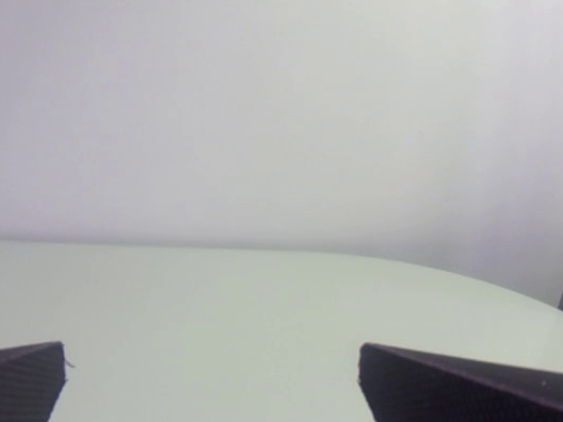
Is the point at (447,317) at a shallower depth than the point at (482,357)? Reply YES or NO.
NO
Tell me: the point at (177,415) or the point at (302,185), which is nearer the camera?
point at (177,415)
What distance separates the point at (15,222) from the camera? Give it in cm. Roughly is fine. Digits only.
75
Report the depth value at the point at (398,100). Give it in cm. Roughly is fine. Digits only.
74
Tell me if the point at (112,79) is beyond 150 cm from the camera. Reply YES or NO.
NO
